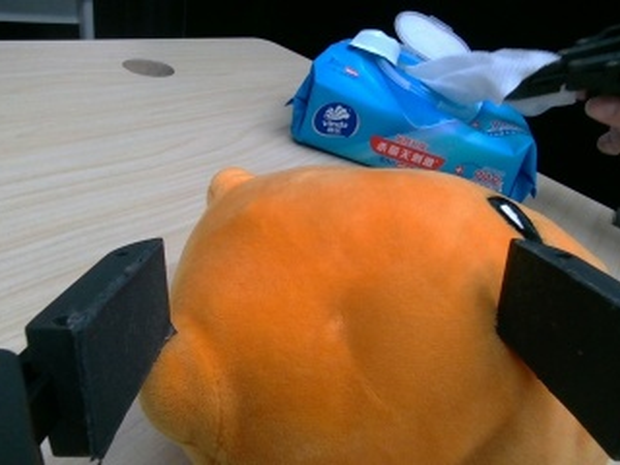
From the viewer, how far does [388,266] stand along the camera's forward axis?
95 millimetres

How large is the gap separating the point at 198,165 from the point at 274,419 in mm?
234

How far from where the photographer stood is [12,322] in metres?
0.17

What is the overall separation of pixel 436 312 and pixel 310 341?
2.8cm

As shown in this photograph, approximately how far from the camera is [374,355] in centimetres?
9.0

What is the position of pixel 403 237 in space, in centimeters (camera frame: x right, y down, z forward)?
(2.1, 0.1, 9.7)

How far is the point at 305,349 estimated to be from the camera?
0.299 feet

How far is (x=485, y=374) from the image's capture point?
9.0 cm

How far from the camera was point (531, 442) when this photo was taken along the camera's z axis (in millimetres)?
89

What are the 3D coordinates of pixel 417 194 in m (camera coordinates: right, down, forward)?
(0.026, -0.009, 0.103)

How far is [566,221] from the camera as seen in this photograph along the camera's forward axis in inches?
14.80

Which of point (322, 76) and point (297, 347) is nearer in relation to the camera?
point (297, 347)

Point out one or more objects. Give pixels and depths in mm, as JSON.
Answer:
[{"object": "toy", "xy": [351, 254], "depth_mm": 97}]

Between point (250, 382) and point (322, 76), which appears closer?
point (250, 382)

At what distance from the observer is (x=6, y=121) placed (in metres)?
0.28

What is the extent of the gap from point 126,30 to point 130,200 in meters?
1.80

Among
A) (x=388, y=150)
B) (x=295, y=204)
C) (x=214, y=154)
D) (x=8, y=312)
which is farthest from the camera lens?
(x=388, y=150)

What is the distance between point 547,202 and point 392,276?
14.50 inches
